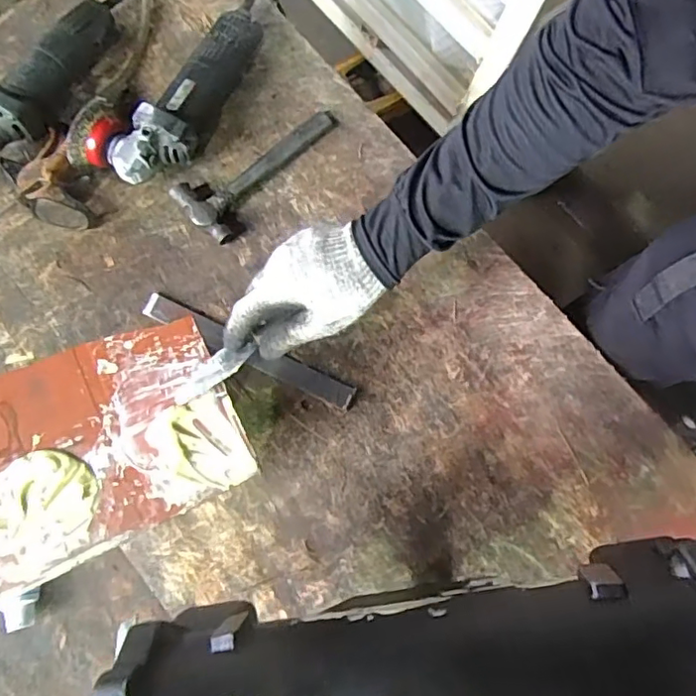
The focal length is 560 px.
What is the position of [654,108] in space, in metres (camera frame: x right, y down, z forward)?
(0.197, -0.154, 0.361)

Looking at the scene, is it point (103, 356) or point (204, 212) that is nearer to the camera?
point (103, 356)

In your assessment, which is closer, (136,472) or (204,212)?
(136,472)

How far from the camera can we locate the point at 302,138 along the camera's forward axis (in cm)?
72.8

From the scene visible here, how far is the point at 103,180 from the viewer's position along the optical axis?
718 millimetres

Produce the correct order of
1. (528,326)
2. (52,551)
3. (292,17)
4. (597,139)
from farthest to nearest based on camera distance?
(292,17)
(528,326)
(52,551)
(597,139)

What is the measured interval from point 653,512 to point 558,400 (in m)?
0.169

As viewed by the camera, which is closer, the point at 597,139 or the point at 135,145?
the point at 597,139

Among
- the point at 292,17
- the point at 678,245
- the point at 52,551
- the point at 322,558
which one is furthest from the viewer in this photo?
the point at 292,17

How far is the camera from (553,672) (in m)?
0.347

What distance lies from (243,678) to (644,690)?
0.787 feet

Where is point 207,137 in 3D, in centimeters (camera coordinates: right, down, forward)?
(-18.5, -27.8, 73.1)

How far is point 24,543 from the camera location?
46.0cm

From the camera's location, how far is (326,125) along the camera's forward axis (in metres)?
0.742

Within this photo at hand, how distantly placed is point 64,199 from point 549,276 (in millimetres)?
993

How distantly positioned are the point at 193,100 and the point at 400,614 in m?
0.616

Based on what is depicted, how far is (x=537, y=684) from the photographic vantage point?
34.3 cm

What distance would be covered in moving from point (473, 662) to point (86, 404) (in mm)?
361

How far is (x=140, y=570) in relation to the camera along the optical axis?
2.026 ft

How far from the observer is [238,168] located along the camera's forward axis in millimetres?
731

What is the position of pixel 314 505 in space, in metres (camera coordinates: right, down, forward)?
(-0.038, 0.178, 0.650)

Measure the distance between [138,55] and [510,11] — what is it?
0.548 m

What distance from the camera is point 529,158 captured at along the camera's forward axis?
0.389m
